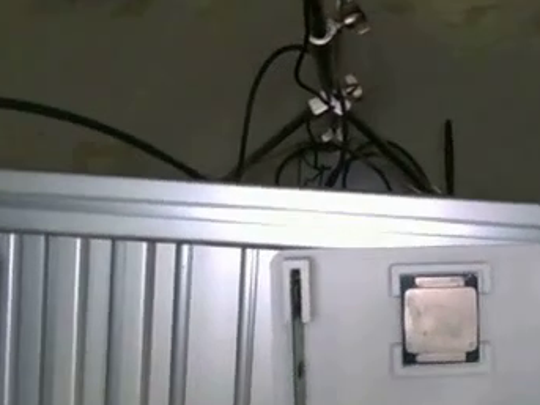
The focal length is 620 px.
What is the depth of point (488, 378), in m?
0.372
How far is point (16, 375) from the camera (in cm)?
37.3
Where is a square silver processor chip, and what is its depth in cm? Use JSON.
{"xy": [436, 303], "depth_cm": 35.7}
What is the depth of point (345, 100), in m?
0.833
